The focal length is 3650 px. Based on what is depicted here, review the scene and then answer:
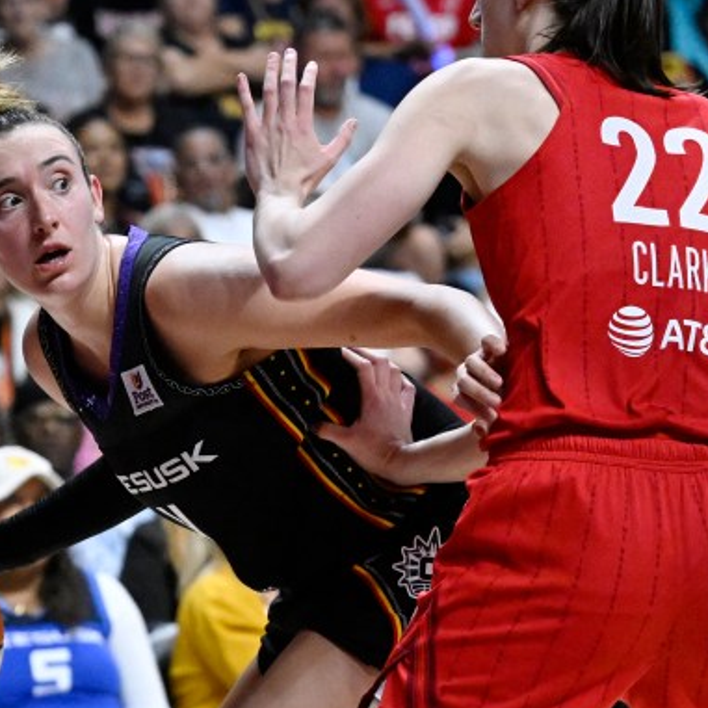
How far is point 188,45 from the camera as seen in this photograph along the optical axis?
17.5m

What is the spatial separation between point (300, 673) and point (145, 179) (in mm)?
8968

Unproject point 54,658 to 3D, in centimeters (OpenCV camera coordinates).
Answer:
(-87, 89, 1061)

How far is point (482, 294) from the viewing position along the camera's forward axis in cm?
1513

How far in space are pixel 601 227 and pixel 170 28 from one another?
12.2 metres

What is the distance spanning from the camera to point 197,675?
36.0 feet

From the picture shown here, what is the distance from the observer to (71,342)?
696 cm

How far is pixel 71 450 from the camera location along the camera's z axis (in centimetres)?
1204

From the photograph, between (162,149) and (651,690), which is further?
(162,149)

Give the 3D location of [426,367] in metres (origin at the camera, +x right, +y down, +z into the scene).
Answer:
(0.26, 0.05, 13.34)

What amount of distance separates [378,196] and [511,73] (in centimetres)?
29

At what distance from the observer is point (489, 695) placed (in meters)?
5.37

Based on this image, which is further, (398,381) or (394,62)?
(394,62)

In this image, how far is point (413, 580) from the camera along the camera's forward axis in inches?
267

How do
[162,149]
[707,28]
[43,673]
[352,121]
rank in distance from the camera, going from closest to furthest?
[352,121] → [43,673] → [162,149] → [707,28]

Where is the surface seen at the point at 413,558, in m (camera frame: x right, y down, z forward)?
(0.11, 0.38, 6.82)

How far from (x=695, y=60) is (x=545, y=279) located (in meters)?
13.7

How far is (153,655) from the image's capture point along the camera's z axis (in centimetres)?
1107

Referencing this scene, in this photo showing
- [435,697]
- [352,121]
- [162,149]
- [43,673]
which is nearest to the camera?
[435,697]

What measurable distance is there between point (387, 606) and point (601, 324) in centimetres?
141

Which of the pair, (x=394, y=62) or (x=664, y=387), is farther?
(x=394, y=62)

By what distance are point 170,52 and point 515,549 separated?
39.6ft

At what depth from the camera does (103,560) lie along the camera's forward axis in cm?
1205
